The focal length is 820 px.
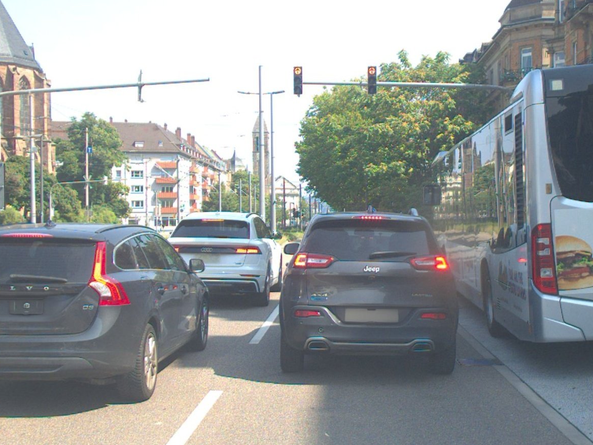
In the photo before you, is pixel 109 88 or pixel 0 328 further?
pixel 109 88

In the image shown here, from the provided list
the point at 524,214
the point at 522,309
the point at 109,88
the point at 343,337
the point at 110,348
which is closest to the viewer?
the point at 110,348

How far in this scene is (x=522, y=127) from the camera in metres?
8.60

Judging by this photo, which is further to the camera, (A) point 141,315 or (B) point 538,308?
(B) point 538,308

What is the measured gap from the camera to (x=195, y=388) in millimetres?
7631

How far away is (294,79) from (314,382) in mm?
18014

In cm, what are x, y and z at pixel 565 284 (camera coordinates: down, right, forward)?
(59, 266, 794)

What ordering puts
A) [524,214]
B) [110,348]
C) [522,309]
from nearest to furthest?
[110,348]
[524,214]
[522,309]

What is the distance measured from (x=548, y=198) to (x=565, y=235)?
385mm

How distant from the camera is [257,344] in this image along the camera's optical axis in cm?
1039

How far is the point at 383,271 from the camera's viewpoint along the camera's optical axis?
7.77 m

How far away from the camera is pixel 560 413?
7.63 metres

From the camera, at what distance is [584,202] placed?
793cm

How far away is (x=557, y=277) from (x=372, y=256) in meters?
1.86

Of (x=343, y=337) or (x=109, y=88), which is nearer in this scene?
(x=343, y=337)

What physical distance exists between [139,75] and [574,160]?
1962 cm

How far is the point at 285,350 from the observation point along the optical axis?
9.95m

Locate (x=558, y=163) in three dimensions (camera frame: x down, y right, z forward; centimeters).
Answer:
(-55, 256, 786)

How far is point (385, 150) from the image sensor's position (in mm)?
69293

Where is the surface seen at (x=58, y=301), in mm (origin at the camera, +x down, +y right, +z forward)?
(588, -1851, 6537)

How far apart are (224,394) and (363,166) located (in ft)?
196

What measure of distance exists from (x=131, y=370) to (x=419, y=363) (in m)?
3.31

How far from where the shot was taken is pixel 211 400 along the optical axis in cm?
733
